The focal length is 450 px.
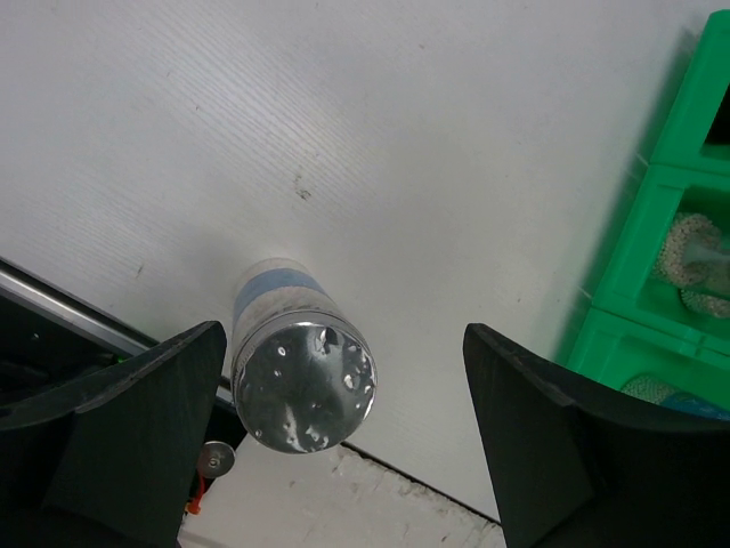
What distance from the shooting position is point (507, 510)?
0.358 ft

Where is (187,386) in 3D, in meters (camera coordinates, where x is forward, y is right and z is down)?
(0.122, -0.048, 0.029)

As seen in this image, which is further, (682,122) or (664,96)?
(664,96)

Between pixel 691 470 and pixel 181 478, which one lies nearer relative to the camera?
pixel 691 470

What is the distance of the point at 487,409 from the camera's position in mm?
124

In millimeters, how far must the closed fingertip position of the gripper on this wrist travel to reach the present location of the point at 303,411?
40

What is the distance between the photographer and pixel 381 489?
363mm

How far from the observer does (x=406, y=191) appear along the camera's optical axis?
31.9cm

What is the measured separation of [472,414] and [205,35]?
33.8 cm

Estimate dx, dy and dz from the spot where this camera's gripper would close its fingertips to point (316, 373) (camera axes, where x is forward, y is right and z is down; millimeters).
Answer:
(17, -11, 18)

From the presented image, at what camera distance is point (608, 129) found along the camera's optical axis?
0.354 m

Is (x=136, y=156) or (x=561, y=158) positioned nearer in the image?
(x=136, y=156)

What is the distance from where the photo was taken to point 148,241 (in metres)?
0.278

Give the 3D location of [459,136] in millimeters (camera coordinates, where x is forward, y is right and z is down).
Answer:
(321, 71, -104)

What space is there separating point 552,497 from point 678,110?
0.367m

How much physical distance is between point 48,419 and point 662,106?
450 mm

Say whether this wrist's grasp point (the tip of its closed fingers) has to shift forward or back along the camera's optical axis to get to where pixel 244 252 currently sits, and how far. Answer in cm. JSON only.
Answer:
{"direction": "forward", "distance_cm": 14.6}

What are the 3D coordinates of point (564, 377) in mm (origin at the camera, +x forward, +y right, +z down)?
(95, 43, 21)

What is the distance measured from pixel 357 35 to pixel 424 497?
1.178 ft

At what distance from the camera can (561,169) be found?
1.148 feet

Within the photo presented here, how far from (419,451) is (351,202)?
210mm

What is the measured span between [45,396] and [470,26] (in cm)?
32.7

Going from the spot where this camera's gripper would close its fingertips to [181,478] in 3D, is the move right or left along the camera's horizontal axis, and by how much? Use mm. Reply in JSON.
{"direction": "left", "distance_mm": 42}

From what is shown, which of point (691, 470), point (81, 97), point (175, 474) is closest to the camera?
point (691, 470)

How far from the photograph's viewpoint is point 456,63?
31.0 cm

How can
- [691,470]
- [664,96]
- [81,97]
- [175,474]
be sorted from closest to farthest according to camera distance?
[691,470] < [175,474] < [81,97] < [664,96]

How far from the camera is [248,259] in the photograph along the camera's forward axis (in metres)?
0.297
